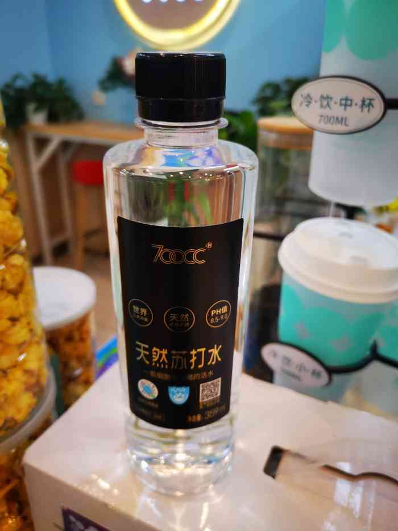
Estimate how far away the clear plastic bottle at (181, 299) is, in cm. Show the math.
Edges: (178, 52), (178, 494)
True size ≈ 19.2 cm
Size in pixels = 494 − 52 = 442 px
Focal length ≈ 410 px
Depth = focal length × true size / size in pixels = 410 × 19.2 / 442 = 17.8 cm
